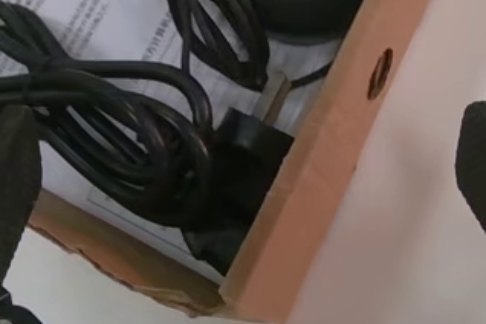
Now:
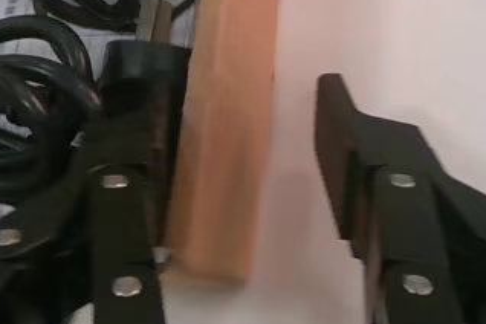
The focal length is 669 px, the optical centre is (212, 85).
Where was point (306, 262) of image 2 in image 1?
[403, 323]
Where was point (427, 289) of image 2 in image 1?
on the gripper
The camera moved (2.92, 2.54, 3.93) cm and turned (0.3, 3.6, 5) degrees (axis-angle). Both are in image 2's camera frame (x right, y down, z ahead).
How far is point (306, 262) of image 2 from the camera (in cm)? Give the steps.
Match in image 1: (403, 323)
Lens distortion: small
Corrected for the turn = (403, 323) rotated by (-0.3, -3.6, -5) degrees = (378, 307)
Parallax in x = 378 - 306 = 72 px
Pixels from centre = 378 - 212 = 166 px
Depth = (focal length * move right - pixels from centre * move ahead) / parallax = (669 * 2.92 - 166 * 3.93) / 72 = (1953.48 - 652.38) / 72 = 1301.1 / 72 = 18.1 cm
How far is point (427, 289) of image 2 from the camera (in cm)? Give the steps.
Match in image 1: it moves with the camera, so can't triangulate
Depth: about 8.8 cm
